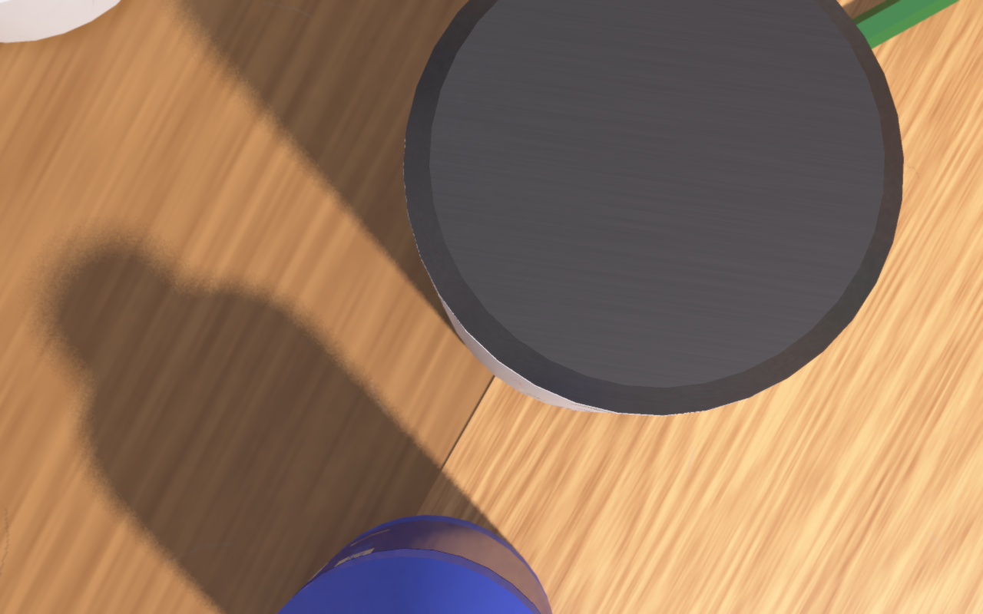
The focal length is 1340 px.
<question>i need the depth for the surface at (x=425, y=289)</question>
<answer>approx. 30.4 cm</answer>
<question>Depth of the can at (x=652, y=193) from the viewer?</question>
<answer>approx. 19.4 cm</answer>
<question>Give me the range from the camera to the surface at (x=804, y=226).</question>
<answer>approx. 19.4 cm</answer>
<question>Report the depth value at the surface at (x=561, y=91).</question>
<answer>approx. 19.5 cm</answer>
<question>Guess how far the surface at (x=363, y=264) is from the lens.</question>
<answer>approx. 30.4 cm</answer>
